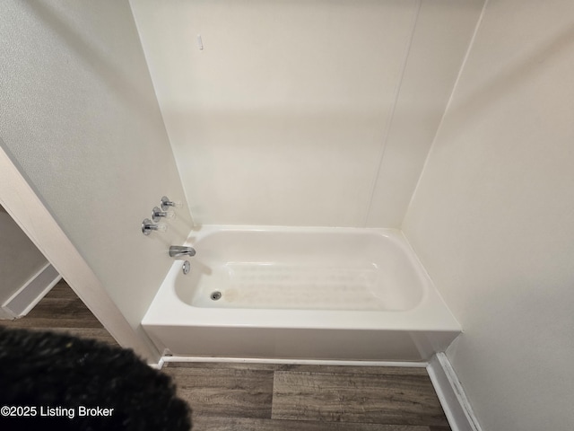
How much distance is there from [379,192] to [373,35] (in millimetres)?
699

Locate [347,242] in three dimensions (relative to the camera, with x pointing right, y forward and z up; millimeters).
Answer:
(369, 1409, -167)

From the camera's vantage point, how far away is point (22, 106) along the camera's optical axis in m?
0.50

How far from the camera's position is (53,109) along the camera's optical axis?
559mm

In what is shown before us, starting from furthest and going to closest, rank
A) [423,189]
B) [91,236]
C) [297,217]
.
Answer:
1. [297,217]
2. [423,189]
3. [91,236]

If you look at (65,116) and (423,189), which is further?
(423,189)

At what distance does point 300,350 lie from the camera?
1.01 meters

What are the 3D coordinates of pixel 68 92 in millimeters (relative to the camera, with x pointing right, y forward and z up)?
(-564, 597, 318)

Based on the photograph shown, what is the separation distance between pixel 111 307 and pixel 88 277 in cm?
14

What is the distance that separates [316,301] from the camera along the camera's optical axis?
1.28 m

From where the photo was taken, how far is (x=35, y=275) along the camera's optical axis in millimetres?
1295

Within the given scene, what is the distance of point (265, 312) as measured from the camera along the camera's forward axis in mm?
923

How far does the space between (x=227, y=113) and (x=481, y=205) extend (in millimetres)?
1063

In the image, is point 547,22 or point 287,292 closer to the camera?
point 547,22

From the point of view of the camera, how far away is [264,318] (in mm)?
903

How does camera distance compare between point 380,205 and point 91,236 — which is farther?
point 380,205

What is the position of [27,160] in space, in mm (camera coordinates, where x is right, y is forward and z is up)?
(-566, 504, 120)

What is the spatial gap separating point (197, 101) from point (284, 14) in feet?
1.58

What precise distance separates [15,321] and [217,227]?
1.08 metres

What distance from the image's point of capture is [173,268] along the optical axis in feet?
3.68

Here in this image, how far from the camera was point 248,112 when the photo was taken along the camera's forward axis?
3.42 feet

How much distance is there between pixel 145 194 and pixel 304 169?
0.73 meters

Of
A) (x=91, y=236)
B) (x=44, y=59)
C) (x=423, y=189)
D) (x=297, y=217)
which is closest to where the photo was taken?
(x=44, y=59)
